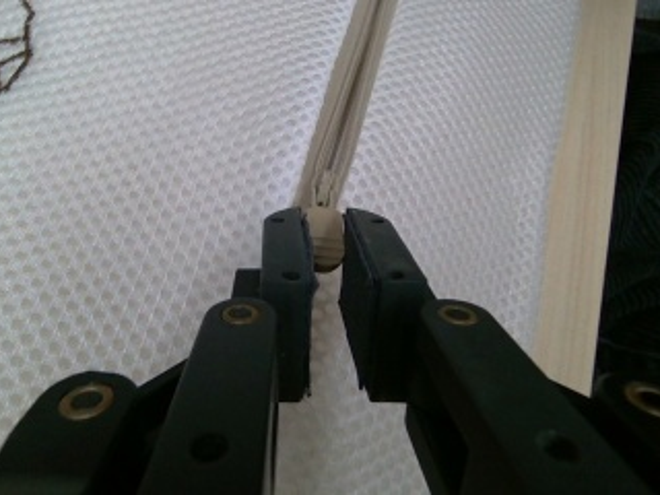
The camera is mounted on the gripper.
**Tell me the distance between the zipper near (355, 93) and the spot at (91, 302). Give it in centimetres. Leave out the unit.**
10

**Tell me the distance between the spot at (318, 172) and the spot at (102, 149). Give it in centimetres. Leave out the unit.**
7

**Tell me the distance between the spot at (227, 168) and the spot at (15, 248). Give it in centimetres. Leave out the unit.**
6

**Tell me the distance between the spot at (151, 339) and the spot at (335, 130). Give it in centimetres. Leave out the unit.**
8

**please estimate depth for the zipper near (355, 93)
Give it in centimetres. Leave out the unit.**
15

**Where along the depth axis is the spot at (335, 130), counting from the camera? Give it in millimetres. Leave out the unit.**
139

